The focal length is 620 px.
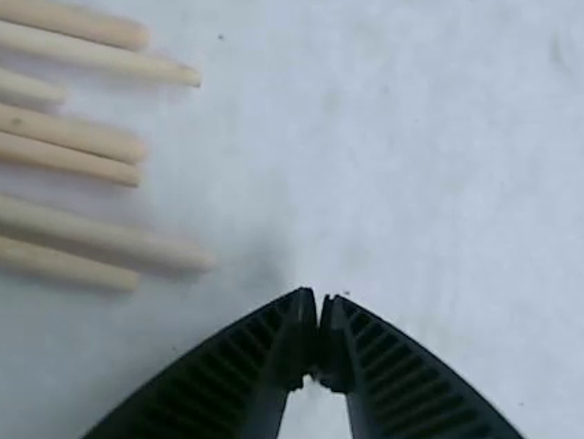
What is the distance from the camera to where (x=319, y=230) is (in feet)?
0.480

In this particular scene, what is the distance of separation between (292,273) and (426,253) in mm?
34

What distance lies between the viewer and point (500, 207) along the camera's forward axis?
6.21 inches

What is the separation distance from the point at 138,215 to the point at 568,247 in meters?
0.110

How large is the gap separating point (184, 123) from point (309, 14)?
0.039m

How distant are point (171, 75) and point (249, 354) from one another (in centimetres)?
6.4

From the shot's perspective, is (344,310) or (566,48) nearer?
(344,310)

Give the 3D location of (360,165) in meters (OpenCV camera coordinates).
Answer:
(0.016, -0.013, 0.148)

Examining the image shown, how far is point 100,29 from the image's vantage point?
132 mm

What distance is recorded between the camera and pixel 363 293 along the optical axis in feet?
0.488

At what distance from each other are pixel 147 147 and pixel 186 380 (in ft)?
0.182

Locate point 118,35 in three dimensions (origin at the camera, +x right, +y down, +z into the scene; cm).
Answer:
(-3.7, -3.9, 13.4)

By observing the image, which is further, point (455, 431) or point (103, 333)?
point (103, 333)

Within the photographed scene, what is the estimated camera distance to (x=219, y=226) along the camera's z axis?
140mm

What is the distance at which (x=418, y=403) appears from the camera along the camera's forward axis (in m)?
0.094

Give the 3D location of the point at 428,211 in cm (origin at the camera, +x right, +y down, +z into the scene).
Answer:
(3.4, -0.2, 15.3)

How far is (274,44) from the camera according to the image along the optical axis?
0.142 meters

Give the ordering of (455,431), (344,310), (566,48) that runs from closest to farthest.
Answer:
1. (455,431)
2. (344,310)
3. (566,48)

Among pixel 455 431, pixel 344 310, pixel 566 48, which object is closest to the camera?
pixel 455 431

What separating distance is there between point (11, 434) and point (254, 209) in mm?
67

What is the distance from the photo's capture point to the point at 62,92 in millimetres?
131

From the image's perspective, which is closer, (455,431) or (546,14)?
(455,431)

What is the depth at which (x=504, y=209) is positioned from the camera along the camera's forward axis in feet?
0.519
